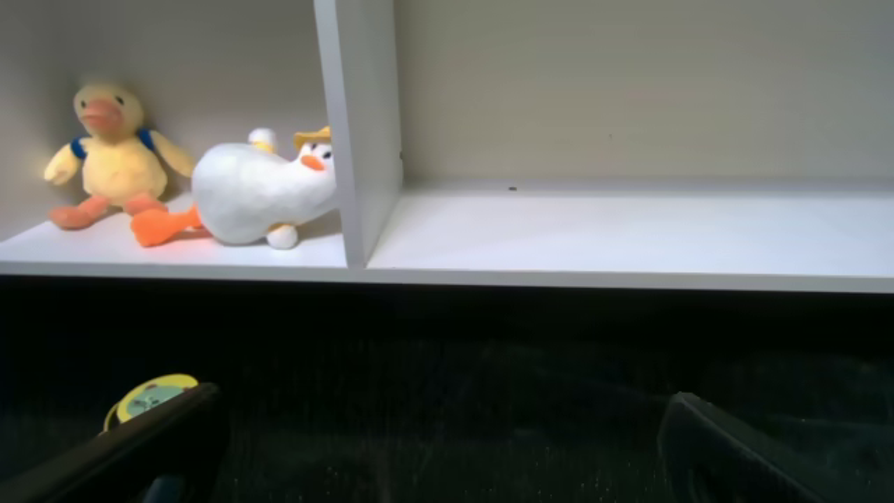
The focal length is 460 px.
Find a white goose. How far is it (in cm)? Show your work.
Location: (259, 189)
Edges: (231, 144), (235, 241)
Size in pixels = √((235 − 231)² + (241 − 144)²) = 97 px
Real size ≈ 7.5 cm
Depth = focal length × real size ÷ size in pixels = 460 × 7.5 ÷ 97 = 35.6 cm
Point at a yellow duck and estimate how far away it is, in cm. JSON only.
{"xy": [101, 140], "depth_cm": 40.1}
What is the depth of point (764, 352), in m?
0.360
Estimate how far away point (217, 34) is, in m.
0.421
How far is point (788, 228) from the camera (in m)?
0.357
